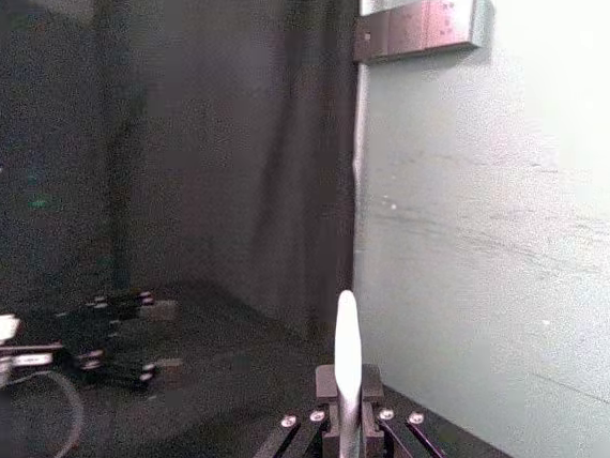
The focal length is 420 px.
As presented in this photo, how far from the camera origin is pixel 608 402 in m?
0.602

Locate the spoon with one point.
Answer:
[347, 344]

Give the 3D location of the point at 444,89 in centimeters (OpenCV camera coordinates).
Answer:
(25.6, -25.6, 75.7)

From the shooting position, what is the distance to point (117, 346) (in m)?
0.595

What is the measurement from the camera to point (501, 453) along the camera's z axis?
1.327 feet

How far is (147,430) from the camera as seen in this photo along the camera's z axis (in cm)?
42.6

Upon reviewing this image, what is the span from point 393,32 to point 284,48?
8.63 inches

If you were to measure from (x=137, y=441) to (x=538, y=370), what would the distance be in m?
0.601

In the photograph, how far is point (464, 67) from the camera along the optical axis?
72.4cm

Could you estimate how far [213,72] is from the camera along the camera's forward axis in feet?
2.656

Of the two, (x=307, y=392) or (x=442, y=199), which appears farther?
(x=442, y=199)

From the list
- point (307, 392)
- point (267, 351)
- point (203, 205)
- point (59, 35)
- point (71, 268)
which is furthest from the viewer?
point (203, 205)

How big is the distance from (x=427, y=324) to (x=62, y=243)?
69.5 centimetres

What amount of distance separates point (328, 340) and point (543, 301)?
0.469 m

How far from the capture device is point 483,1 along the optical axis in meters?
0.676

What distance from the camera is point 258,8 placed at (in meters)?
0.812

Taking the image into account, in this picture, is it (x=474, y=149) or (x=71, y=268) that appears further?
(x=71, y=268)

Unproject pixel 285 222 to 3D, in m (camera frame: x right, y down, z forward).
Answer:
(-0.043, -0.015, 0.923)
